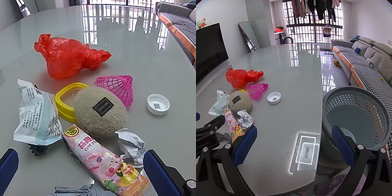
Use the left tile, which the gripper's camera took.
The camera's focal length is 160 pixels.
The z-distance from the camera to the white-blue wrapper at (37, 114) is 7 inches.
In terms of distance to the camera, between the red plastic bag at (68, 58) and the small black gear at (37, 151) the larger belongs to the red plastic bag.
In this image, the depth of the pink shuttlecock at (116, 87) is roughly 9 inches.
